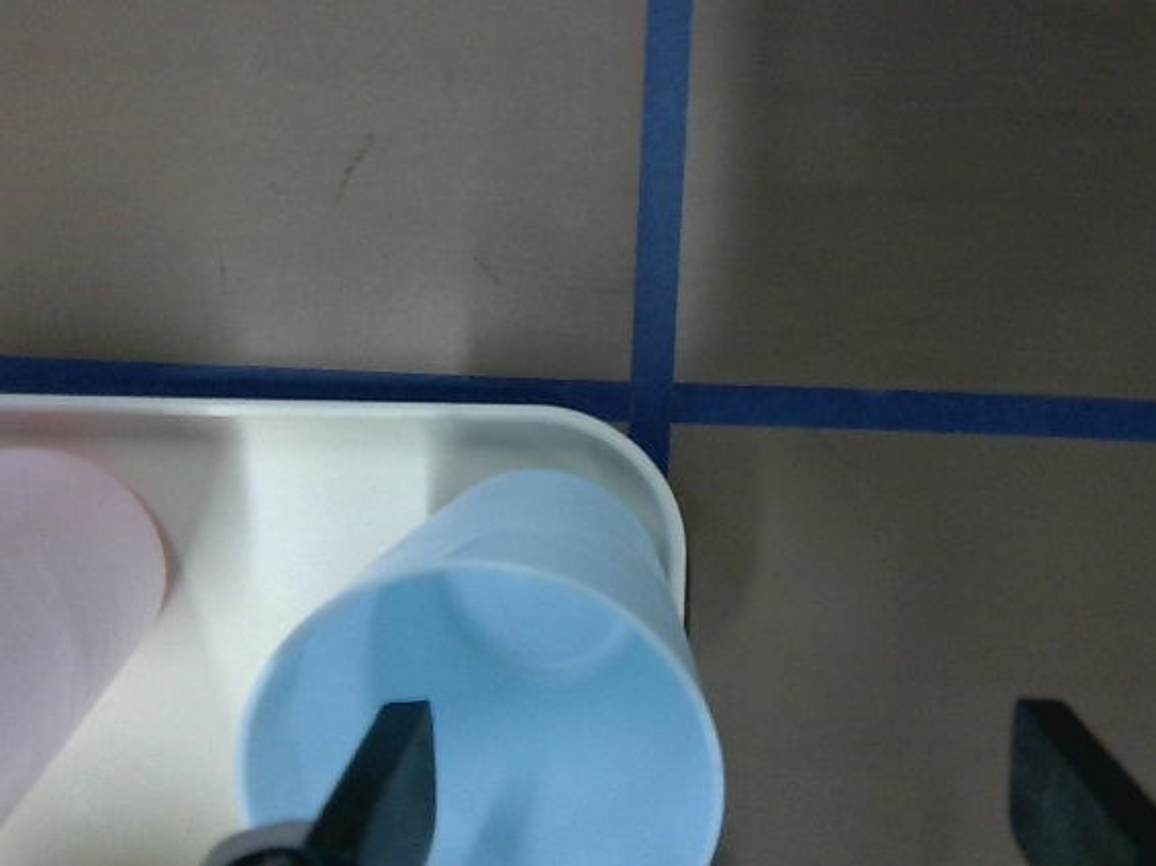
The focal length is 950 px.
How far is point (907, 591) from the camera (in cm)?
23.3
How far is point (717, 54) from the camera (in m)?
0.21
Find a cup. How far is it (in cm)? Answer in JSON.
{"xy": [523, 615], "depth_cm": 23.2}
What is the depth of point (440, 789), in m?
0.20
